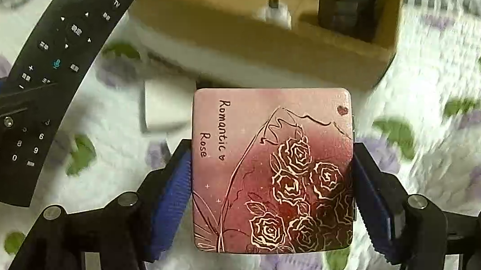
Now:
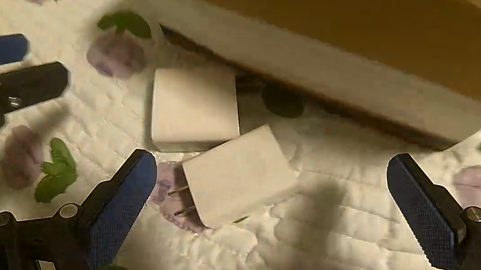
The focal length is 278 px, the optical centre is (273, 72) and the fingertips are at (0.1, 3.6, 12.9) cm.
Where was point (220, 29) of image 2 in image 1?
[184, 54]
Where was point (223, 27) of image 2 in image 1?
[186, 53]
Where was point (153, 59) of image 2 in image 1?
[142, 74]
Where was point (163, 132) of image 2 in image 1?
[154, 122]
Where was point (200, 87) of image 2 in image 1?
[175, 90]
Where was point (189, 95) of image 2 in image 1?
[168, 97]
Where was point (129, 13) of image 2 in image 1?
[123, 42]
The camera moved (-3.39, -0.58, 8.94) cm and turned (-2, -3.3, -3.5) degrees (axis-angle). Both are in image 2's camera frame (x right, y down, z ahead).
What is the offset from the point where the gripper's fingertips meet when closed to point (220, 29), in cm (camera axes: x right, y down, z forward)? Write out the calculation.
Match in image 1: (184, 54)
Lens distortion: too large to triangulate
Estimated depth: about 13.8 cm
Right of the camera = (x - centre x) * depth / focal length = (220 - 273) * 13.8 / 278 = -2.6 cm
Down from the camera = (y - centre y) * depth / focal length = (29 - 72) * 13.8 / 278 = -2.1 cm
Offset = (right, down, depth) - fingertips = (-2.6, -2.1, 13.8) - (0.1, 3.6, 12.9) = (-2.7, -5.7, 0.9) cm
Between the fingers? no
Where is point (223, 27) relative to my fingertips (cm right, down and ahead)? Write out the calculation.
Match in image 1: (186, 53)
Lens distortion: too large to triangulate
Estimated depth: about 13.5 cm
Right of the camera = (x - centre x) * depth / focal length = (223 - 273) * 13.5 / 278 = -2.4 cm
Down from the camera = (y - centre y) * depth / focal length = (27 - 72) * 13.5 / 278 = -2.2 cm
Offset = (right, down, depth) - fingertips = (-2.4, -2.2, 13.5) - (0.1, 3.6, 12.9) = (-2.5, -5.8, 0.6) cm
Between the fingers? no
